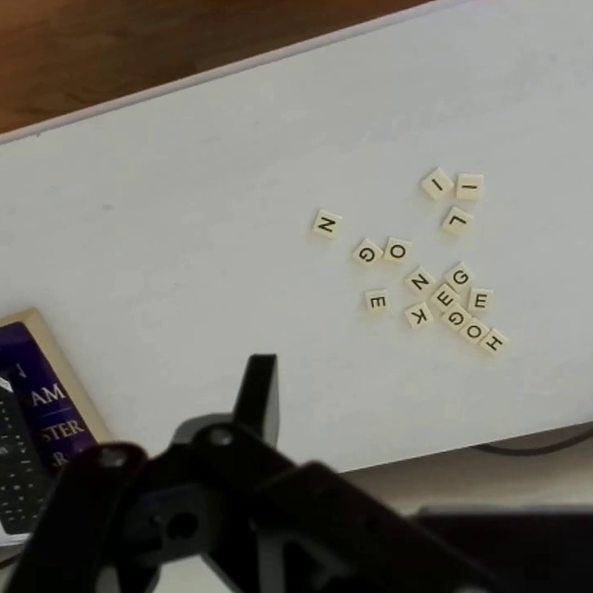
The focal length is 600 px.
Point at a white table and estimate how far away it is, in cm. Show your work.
Position in the image: (194, 248)
Edge pixels: (290, 51), (375, 464)
Size in pixels = √((375 − 290)² + (464 − 51)²) = 422 px
Actual size ≈ 35.8 cm
Distance = focal length × actual size / size in pixels = 600 × 35.8 / 422 = 50.9 cm
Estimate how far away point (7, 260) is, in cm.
49.1
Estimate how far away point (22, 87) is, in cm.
107.6
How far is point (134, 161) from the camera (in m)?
0.454
